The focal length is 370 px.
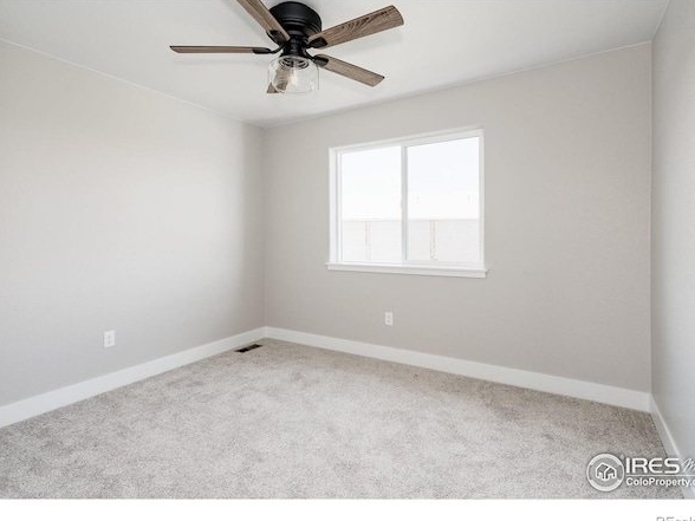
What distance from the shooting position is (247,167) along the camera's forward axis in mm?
4007

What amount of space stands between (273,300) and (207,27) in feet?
9.02

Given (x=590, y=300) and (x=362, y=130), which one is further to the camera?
(x=362, y=130)

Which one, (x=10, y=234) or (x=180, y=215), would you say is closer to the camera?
(x=10, y=234)

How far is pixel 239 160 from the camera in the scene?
3905 mm

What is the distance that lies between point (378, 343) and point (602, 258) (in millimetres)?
1957

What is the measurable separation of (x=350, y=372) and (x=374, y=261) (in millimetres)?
1125

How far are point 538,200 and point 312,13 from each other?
1973 millimetres

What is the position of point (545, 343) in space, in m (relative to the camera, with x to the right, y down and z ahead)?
(1.48, 0.62, 2.71)

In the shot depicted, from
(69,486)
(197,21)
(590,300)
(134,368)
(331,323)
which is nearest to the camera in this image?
(69,486)

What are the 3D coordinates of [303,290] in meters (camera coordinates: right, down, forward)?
(-0.48, 0.32, 3.99)

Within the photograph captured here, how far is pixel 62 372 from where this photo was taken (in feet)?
8.51

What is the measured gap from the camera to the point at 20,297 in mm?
2386

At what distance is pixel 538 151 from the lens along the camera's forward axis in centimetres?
268

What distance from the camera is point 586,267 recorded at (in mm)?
2534

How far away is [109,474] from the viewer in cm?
180

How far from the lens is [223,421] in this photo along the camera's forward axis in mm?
2331

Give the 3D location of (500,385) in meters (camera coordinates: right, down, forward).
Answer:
(1.20, 0.98, 2.83)

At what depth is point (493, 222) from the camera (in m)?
2.90

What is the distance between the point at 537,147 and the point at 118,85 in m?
3.22

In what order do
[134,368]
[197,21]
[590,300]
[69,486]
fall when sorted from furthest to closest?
1. [134,368]
2. [590,300]
3. [197,21]
4. [69,486]

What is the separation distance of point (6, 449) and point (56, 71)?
7.79 ft
